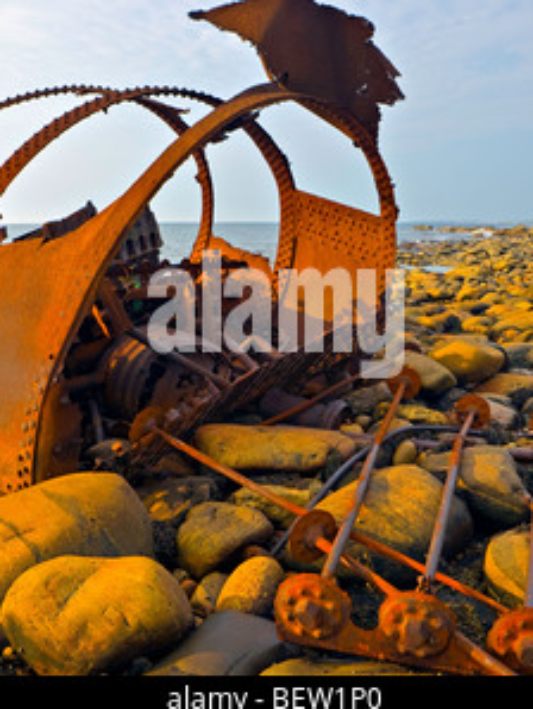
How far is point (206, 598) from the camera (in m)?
2.90
